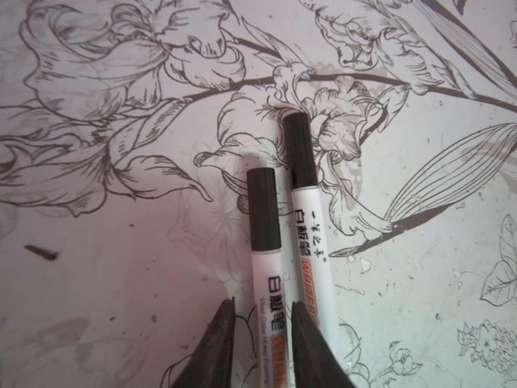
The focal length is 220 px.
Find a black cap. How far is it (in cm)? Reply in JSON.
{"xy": [260, 177], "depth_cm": 9.6}
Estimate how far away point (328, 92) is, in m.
0.13
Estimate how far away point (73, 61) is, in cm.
9.1
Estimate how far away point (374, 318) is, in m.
0.12
